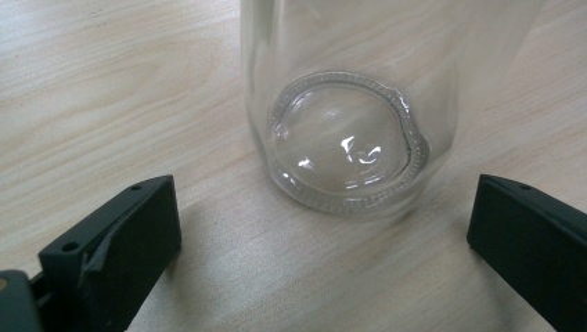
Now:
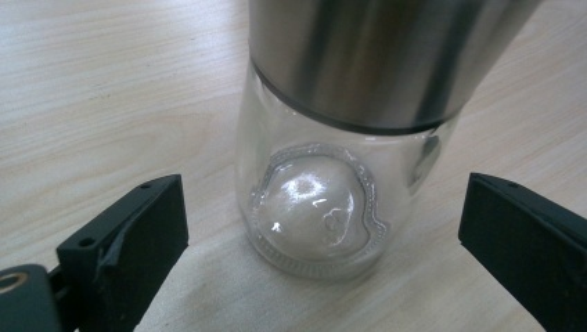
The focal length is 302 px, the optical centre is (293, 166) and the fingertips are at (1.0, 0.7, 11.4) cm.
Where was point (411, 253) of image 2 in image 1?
[461, 188]
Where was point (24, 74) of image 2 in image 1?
[14, 4]
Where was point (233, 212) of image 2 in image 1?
[247, 143]
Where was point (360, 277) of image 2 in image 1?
[399, 214]
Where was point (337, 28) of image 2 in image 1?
out of view
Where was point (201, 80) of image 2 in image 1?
[206, 3]
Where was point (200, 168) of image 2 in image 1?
[208, 97]
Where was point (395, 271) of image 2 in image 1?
[441, 208]
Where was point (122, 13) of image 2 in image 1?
out of view
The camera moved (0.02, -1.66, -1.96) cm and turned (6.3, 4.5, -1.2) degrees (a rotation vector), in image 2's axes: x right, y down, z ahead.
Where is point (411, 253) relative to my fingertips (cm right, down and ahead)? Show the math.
Same point in image 1: (461, 188)
Lens distortion: small
With the camera's turn undone = (461, 188) rotated by (-6.3, -4.5, 1.2) degrees = (432, 223)
Parallax in y = 223 - 253 = -30 px
Pixels from centre = 223 - 166 = 57 px
Depth = (focal length * move down - pixels from centre * move ahead) / parallax = (302 * (-1.66) - 57 * (-1.96)) / (-30) = (-501.32 - (-111.72)) / (-30) = -389.6 / (-30) = 13.0 cm
Right of the camera = (x - centre x) * depth / focal length = (411 - 293) * 13.0 / 302 = 5.1 cm
Down from the camera = (y - centre y) * depth / focal length = (253 - 166) * 13.0 / 302 = 3.7 cm
Offset = (right, down, depth) - fingertips = (5.1, 3.7, 13.0) - (1.0, 0.7, 11.4) = (4.1, 3.0, 1.6) cm
Between the fingers? no
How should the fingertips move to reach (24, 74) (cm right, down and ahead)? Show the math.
Same point in image 1: (14, 4)
Lens distortion: small
With the camera's turn undone = (14, 4) rotated by (-6.3, -4.5, 1.2) degrees = (-13, 28)
Parallax in y = 28 - 74 = -46 px
Pixels from centre = 28 - 166 = -138 px
Depth = (focal length * move down - pixels from centre * move ahead) / parallax = (302 * (-1.66) - (-138) * (-1.96)) / (-46) = (-501.32 - 270.48) / (-46) = -771.8 / (-46) = 16.8 cm
Right of the camera ≈ -15.2 cm
Down from the camera ≈ -5.2 cm
Offset = (right, down, depth) - fingertips = (-15.2, -5.2, 16.8) - (1.0, 0.7, 11.4) = (-16.2, -5.9, 5.4) cm
Between the fingers? no
